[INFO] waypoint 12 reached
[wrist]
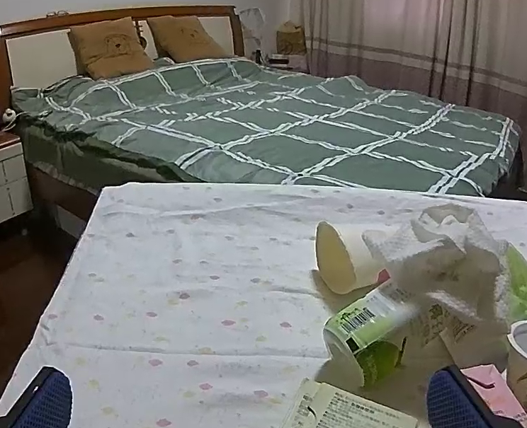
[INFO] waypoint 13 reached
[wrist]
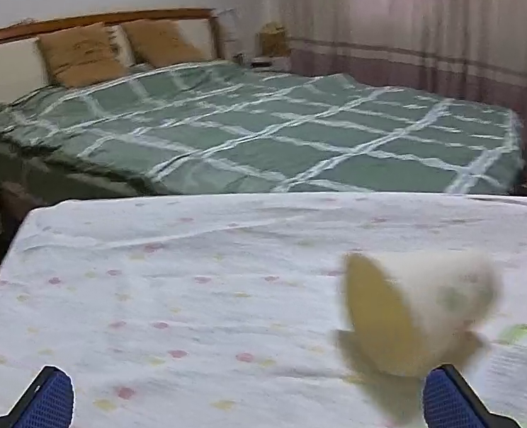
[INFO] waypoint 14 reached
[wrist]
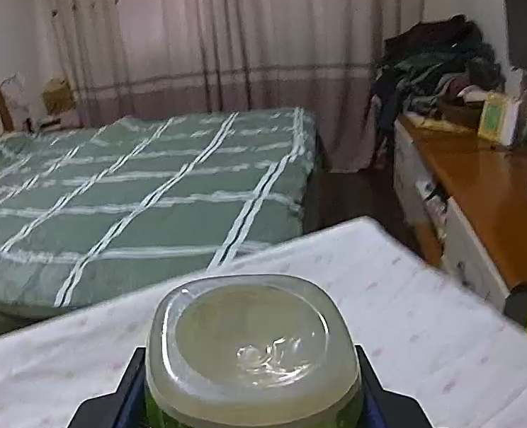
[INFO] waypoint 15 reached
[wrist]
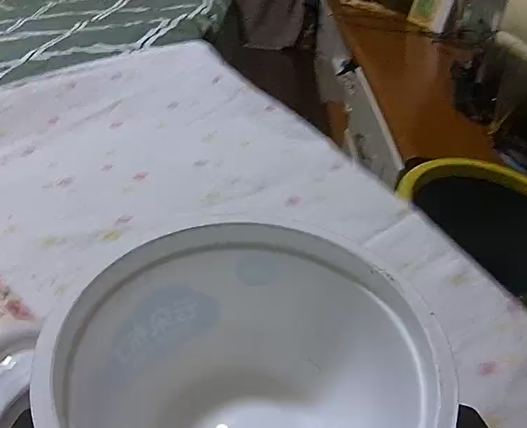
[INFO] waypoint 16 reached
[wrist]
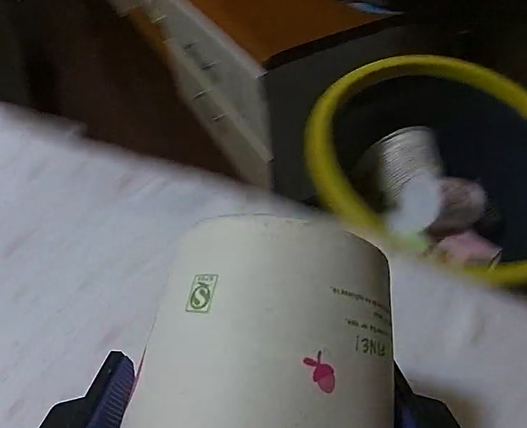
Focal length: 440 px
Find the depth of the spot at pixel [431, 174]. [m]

0.4 meters

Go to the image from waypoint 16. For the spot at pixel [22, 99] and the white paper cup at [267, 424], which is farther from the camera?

the spot at pixel [22, 99]

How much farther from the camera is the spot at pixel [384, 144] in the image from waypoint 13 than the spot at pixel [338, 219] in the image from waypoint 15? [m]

1.0 meters

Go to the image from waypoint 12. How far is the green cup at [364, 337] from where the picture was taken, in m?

0.3 meters

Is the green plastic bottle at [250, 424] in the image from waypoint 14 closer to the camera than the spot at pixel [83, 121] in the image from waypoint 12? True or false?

true

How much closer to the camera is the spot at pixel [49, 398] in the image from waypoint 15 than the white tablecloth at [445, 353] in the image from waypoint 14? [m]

0.3 meters

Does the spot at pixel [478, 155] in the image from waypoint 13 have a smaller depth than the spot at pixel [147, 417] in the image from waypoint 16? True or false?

false

